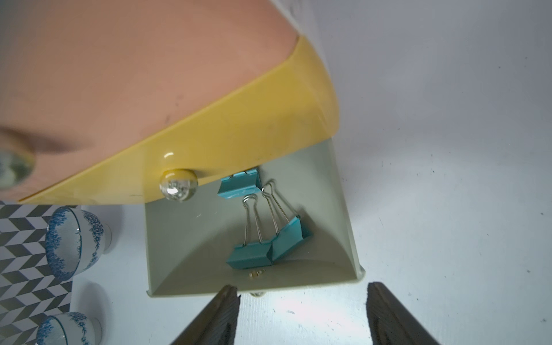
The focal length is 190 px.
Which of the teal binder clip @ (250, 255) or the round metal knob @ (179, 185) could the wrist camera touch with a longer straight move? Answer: the teal binder clip
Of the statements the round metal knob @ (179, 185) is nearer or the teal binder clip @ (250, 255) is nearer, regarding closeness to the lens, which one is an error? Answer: the teal binder clip is nearer
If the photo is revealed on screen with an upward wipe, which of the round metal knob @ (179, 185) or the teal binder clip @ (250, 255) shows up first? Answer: the teal binder clip
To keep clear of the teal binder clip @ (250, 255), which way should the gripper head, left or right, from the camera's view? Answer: right
